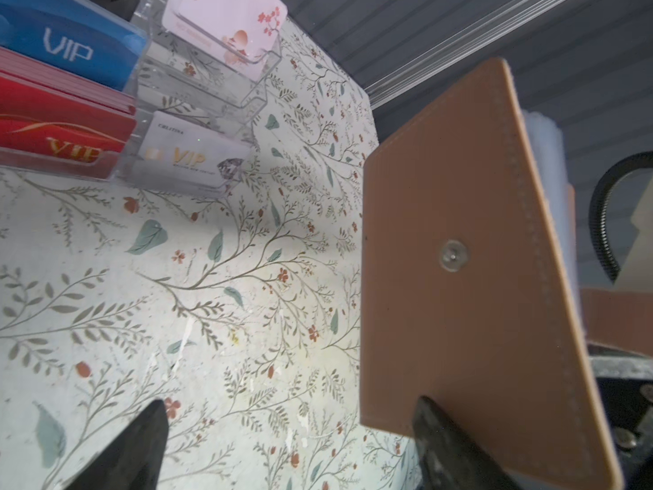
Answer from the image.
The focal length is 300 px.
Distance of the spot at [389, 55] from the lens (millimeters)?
It's about 688 mm away.
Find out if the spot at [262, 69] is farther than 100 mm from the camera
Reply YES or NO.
YES.
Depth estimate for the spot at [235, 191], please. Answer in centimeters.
Looks like 29.7 cm.
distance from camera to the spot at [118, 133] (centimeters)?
Roughly 16.7 cm from the viewpoint.
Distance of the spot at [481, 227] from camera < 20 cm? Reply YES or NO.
YES.
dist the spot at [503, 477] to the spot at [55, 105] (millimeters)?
217 mm or so.
